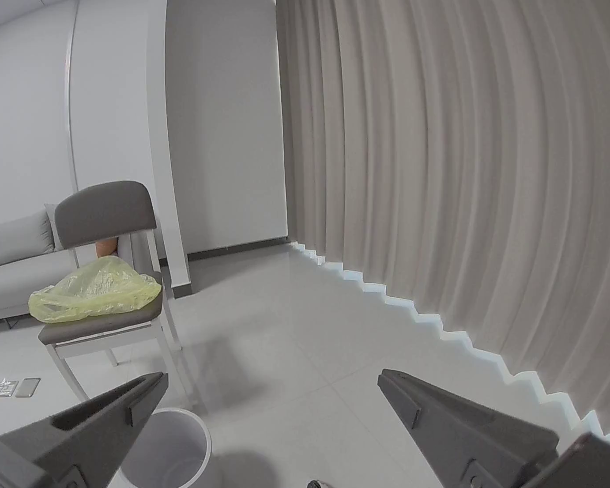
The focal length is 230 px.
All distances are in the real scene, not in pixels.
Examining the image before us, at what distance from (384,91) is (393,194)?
2.018 feet

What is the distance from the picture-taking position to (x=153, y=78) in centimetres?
104.9

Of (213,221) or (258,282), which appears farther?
(213,221)

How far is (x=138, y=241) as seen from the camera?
3.905 ft

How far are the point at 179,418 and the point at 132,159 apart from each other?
2.08 metres

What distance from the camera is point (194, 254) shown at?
6.830ft

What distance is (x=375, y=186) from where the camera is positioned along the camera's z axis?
1381 millimetres

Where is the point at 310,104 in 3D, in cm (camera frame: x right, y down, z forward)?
(7.2, -119.5, 183.2)

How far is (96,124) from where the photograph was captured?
1371 millimetres

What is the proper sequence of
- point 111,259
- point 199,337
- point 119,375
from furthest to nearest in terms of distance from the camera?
point 199,337 → point 119,375 → point 111,259

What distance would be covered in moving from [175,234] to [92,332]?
102.8cm

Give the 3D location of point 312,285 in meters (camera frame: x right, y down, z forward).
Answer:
(0.057, 0.293, 1.609)

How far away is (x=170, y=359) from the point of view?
0.56m

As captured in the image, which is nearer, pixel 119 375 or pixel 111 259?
pixel 111 259

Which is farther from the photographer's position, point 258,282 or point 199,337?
point 258,282

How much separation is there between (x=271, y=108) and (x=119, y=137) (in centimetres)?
149.3

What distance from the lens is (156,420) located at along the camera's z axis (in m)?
0.39

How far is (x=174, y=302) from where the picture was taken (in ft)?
4.43

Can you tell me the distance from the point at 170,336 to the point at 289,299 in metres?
0.74

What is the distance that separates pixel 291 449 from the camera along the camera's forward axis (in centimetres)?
53.2

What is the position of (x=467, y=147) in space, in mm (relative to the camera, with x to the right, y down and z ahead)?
(714, -421, 866)

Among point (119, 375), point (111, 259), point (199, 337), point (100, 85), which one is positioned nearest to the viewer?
point (111, 259)

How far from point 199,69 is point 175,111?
49.1 cm
